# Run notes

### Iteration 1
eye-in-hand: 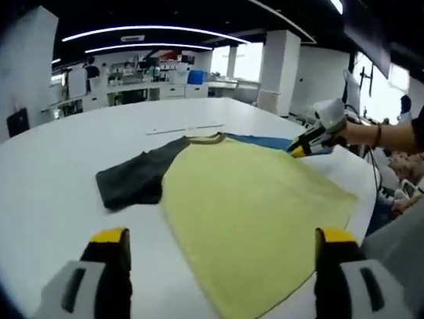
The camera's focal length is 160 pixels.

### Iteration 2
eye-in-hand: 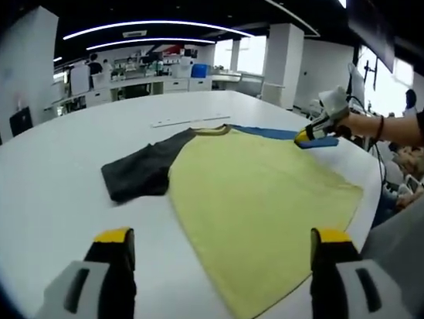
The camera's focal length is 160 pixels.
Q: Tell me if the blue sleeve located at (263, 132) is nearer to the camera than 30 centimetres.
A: nope
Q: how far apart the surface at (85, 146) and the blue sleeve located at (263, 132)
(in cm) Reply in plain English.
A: The segment joining the surface at (85, 146) and the blue sleeve located at (263, 132) has a length of 55.7 centimetres.
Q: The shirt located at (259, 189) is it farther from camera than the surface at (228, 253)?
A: yep
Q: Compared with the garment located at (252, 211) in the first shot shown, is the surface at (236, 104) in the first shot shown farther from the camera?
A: yep
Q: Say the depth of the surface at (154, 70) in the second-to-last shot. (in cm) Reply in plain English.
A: The distance from the camera to the surface at (154, 70) in the second-to-last shot is 483.9 centimetres.
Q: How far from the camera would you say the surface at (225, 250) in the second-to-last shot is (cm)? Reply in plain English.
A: The distance from the camera to the surface at (225, 250) in the second-to-last shot is 18.7 centimetres.
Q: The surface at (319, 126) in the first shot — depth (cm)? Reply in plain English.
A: Relative to the camera, the surface at (319, 126) in the first shot sits at a depth of 35.7 centimetres.
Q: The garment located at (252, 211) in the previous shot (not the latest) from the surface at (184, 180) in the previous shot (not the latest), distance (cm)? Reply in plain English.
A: The estimated distance from the surface at (184, 180) in the previous shot (not the latest) to the garment located at (252, 211) in the previous shot (not the latest) is 13.3 centimetres.
